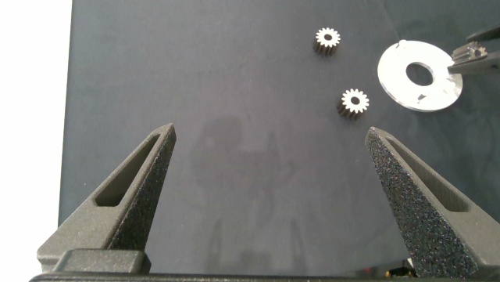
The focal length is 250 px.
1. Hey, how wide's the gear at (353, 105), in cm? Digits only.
4.6
